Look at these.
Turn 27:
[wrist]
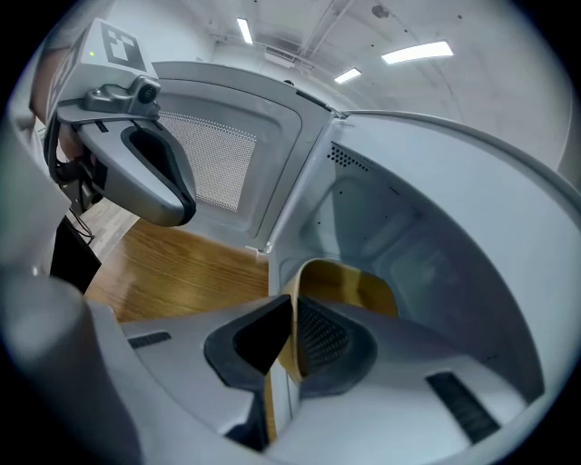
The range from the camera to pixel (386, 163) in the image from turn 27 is 6.5cm.
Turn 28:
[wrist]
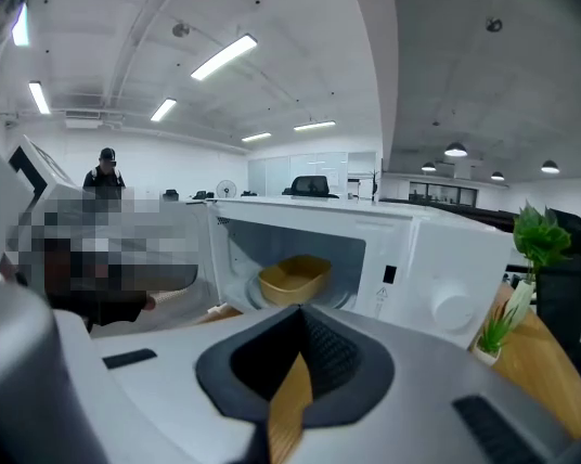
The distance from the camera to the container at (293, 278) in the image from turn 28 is 41.8cm.
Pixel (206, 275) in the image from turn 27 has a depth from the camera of 18.5cm.
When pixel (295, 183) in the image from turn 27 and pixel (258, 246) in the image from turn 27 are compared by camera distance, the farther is pixel (258, 246) in the image from turn 27.
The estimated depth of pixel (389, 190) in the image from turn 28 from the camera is 611.1cm.
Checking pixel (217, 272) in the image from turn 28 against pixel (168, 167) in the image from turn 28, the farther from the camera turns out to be pixel (168, 167) in the image from turn 28.
